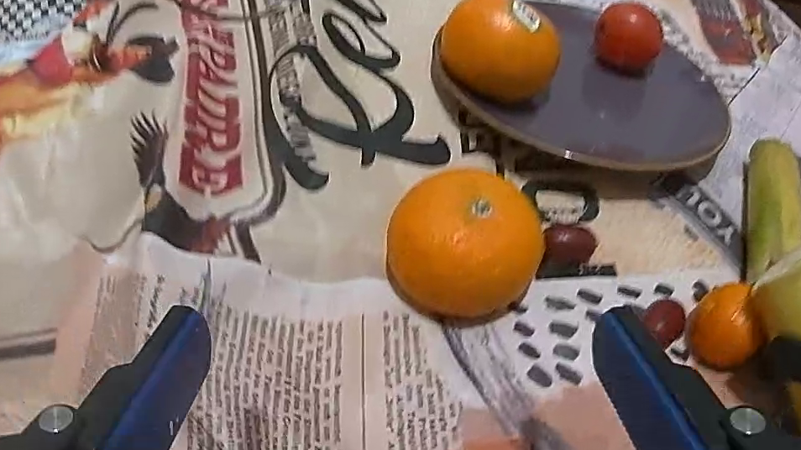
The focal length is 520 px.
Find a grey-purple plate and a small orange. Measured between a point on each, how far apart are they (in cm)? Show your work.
Grey-purple plate: pixel (665, 119), depth ~ 29.4 cm
Small orange: pixel (465, 237), depth ~ 18.9 cm
Difference in the image plane ~ 15.2 cm
Depth difference = 29.4 - 18.9 = 10.5 cm
Straight-line distance = sqrt(difference in the image plane**2 + depth difference**2) = sqrt(15.2**2 + 10.5**2) = 18.5 cm
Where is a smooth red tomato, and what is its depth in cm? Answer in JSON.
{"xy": [628, 32], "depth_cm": 31.0}
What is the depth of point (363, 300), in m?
0.212
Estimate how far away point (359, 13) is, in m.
0.348
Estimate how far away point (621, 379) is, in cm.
9.3
